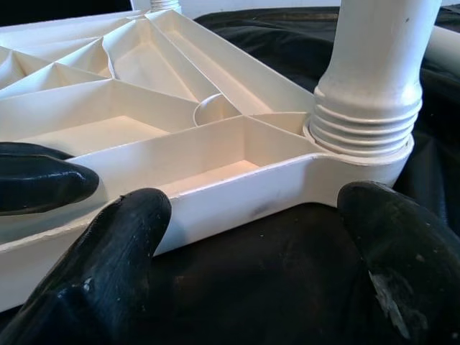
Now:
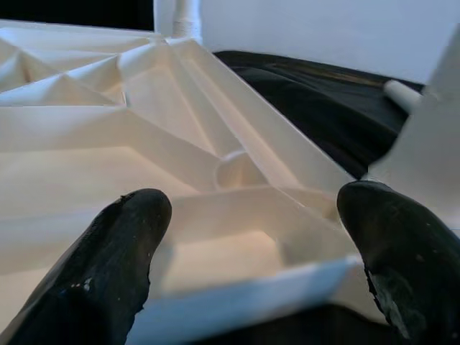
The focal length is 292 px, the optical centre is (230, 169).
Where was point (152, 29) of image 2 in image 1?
[130, 9]
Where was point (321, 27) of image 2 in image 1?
out of view
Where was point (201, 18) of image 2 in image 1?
out of view
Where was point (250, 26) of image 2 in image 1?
out of view
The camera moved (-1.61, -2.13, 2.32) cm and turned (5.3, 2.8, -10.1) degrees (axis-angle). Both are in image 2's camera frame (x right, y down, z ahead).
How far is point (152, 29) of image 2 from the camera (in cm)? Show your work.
Same point in image 1: (130, 9)
Lens distortion: small
Corrected for the turn = (130, 9) rotated by (-5.3, -2.8, 10.1) degrees = (146, 25)
Disparity in x = 146 - 152 = -6 px, too small to triangulate
Estimated depth ~ 51.4 cm
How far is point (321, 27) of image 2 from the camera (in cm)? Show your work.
Same point in image 1: out of view, so can't triangulate
Estimated depth ~ 50.1 cm
